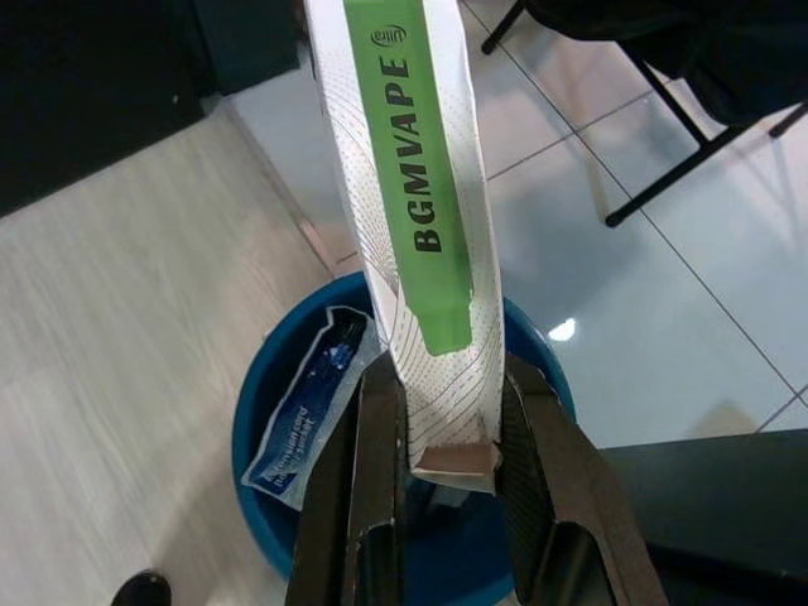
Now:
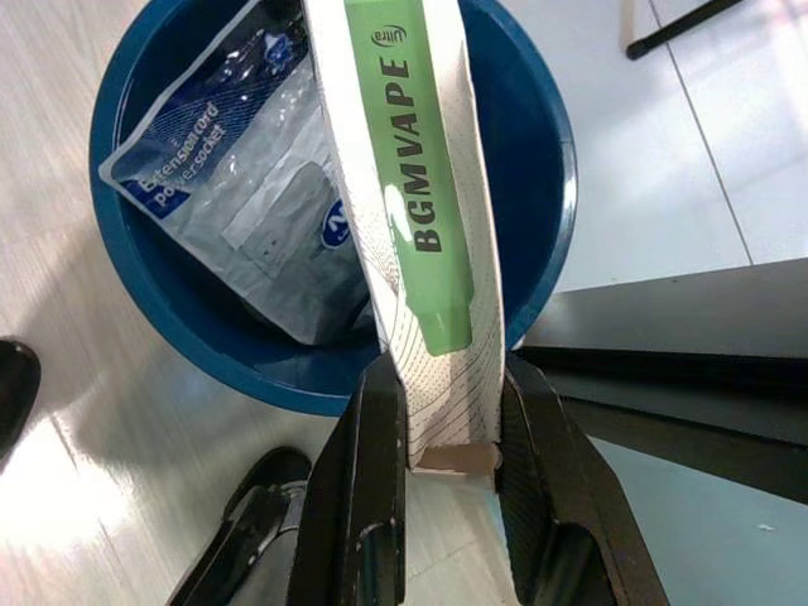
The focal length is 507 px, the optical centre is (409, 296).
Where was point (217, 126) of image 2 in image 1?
[308, 420]
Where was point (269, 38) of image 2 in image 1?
[333, 350]
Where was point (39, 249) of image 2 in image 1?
[171, 494]
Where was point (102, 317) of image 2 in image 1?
[222, 542]
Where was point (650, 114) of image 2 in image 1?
[642, 267]
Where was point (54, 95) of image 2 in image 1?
[173, 370]
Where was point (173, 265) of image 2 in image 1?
[288, 522]
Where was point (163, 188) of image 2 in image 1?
[279, 476]
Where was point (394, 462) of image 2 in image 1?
on the gripper
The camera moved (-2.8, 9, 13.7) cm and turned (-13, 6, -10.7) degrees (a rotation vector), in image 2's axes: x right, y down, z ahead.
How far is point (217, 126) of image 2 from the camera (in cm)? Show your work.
In image 1: (308, 420)
Lens distortion: small
With the camera's turn undone = (308, 420) rotated by (13, -6, 10.7) degrees = (244, 279)
Parallax in y = 279 - 126 = 153 px
Pixels from centre = 279 - 296 = -17 px
Depth = (focal length · move down - pixels from centre · move ahead) / parallax = (507 · 9 - (-17) · 13.7) / 153 = (4563 - (-232.9)) / 153 = 4795.9 / 153 = 31.3 cm
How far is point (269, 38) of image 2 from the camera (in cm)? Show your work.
In image 1: (333, 350)
Lens distortion: small
With the camera's turn undone = (333, 350) rotated by (13, -6, 10.7) degrees = (279, 214)
Parallax in y = 214 - 38 = 176 px
Pixels from centre = 214 - 296 = -82 px
Depth = (focal length · move down - pixels from centre · move ahead) / parallax = (507 · 9 - (-82) · 13.7) / 176 = (4563 - (-1123.4)) / 176 = 5686.4 / 176 = 32.3 cm
